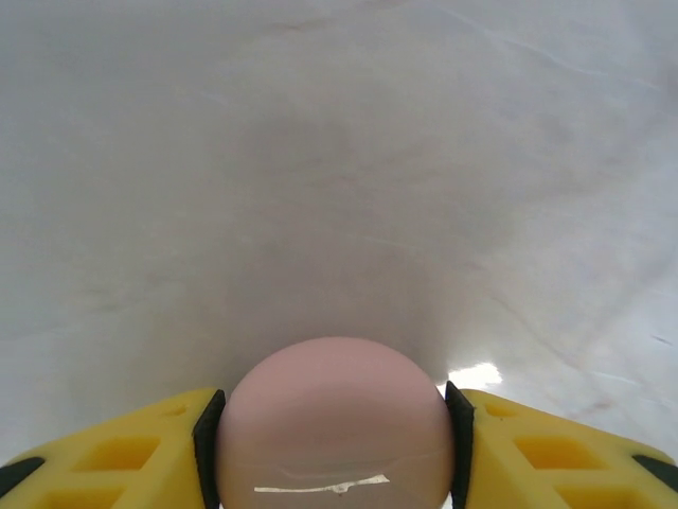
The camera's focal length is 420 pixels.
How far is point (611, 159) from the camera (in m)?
0.098
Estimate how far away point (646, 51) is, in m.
0.094
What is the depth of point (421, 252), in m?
0.097
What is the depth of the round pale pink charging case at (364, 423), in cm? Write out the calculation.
True size ≈ 4.4 cm
Endpoints: (219, 423), (450, 423)
Apparent size = 450 - 219 = 231 px
Distance = focal length × true size / apparent size = 420 × 4.4 / 231 = 8.0 cm
